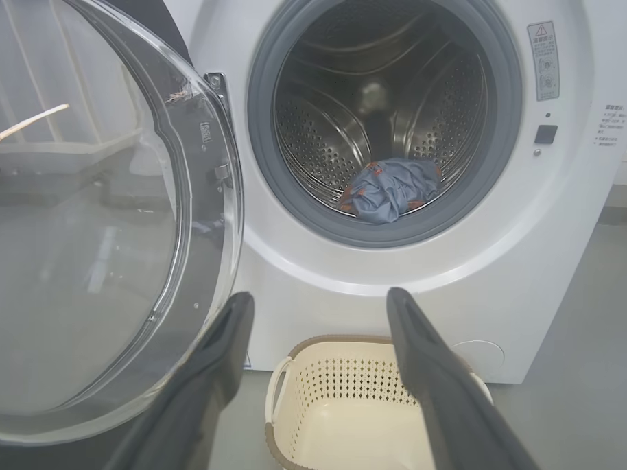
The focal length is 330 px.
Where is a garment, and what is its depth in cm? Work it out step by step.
Pixel: (395, 184)
Opposite edges: (347, 211), (434, 162)
Size in the image = sqrt((434 - 347)^2 + (211 - 162)^2) = 100 px
Physical size: about 17.1 cm
Depth = focal length * physical size / size in the image = 330 * 17.1 / 100 = 56.4 cm
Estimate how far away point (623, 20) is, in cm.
32.0
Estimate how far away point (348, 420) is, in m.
0.574
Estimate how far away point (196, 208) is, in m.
0.341
